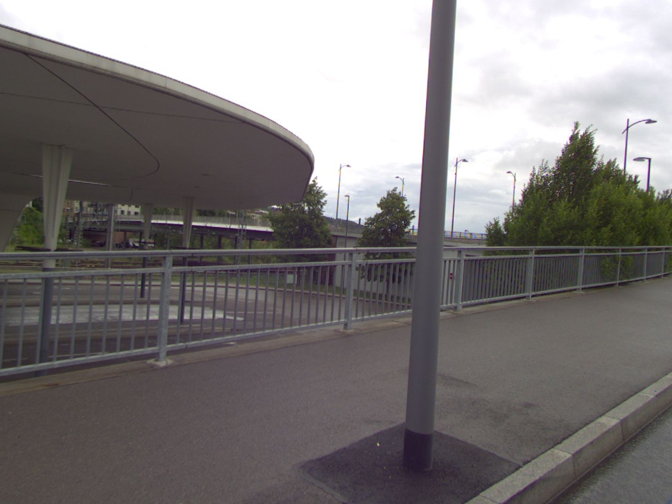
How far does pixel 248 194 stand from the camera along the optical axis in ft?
80.0

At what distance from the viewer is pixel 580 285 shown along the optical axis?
1152 cm

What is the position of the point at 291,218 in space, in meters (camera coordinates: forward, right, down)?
(55.24, -5.02, -3.52)

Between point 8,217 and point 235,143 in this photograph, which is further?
point 8,217

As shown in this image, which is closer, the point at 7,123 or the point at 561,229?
the point at 7,123

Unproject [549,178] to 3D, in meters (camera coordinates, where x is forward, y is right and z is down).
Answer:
(14.20, 5.74, -1.93)

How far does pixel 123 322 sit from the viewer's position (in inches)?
1002

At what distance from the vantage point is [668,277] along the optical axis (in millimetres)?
16361

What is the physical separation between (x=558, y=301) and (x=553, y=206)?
202 inches

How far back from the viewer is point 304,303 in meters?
5.75

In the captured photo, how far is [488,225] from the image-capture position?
1498 cm

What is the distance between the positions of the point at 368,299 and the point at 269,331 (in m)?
23.2

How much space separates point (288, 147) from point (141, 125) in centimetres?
460

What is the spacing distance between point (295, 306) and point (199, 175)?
43.6ft

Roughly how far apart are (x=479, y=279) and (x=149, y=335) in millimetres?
19040

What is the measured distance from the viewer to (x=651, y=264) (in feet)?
50.7

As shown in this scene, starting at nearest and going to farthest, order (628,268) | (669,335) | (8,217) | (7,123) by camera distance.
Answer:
(669,335) → (7,123) → (628,268) → (8,217)

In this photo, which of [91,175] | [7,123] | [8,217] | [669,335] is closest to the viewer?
[669,335]

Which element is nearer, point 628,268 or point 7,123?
point 7,123

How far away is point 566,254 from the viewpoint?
10.9 metres

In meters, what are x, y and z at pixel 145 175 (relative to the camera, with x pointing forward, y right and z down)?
(18.60, -7.28, -2.81)

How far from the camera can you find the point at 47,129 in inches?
431

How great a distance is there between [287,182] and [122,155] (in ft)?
28.5
